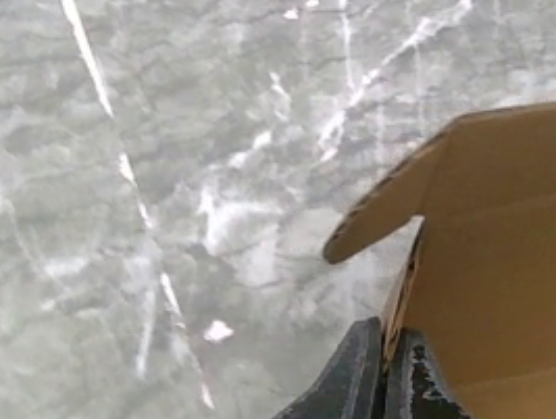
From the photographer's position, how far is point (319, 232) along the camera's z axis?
0.794 ft

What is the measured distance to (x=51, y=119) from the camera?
0.816 feet

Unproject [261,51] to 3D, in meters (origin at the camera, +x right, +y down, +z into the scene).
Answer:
(-0.005, -0.052, 0.276)

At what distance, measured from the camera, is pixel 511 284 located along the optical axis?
16.3 cm

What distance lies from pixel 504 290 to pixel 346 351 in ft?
0.174

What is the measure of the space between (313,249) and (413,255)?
3.70 inches

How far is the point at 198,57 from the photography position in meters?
0.271

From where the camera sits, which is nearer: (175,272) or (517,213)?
(517,213)

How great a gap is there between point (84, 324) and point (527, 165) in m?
0.127

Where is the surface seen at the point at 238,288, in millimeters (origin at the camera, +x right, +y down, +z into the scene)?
(-10, 22, 229)

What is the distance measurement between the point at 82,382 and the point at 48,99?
8.8 cm

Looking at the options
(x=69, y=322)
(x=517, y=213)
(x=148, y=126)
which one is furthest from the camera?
(x=148, y=126)

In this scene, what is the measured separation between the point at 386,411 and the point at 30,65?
0.625ft

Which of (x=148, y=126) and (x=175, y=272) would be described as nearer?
(x=175, y=272)

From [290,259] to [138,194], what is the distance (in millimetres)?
46

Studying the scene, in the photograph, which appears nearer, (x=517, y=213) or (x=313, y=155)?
(x=517, y=213)

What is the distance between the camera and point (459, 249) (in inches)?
5.85

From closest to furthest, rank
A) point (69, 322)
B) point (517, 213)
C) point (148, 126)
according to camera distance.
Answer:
point (517, 213), point (69, 322), point (148, 126)

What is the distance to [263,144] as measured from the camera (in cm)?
25.6

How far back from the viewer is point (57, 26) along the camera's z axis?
0.268 m

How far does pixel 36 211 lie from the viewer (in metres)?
0.232

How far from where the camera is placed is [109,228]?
0.233 m

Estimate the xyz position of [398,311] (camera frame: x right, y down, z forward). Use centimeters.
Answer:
(2.2, 1.8, 14.4)
